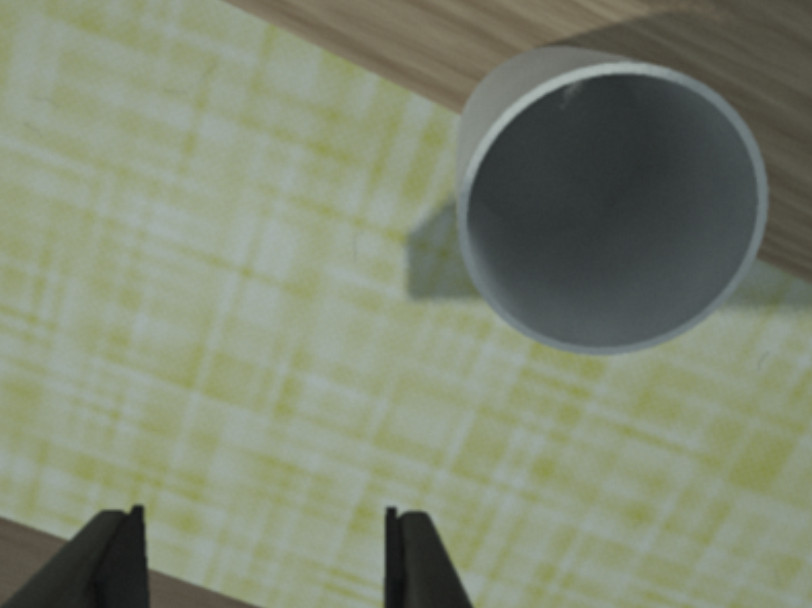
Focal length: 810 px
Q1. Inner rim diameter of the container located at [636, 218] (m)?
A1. around 0.04 m

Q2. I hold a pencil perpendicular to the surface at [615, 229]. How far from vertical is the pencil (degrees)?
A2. around 88 deg

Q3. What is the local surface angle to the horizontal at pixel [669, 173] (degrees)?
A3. around 89 deg

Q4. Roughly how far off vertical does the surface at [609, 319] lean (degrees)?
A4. around 0 deg

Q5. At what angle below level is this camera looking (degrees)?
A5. around 69 deg

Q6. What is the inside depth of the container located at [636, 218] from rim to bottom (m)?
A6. around 0.06 m

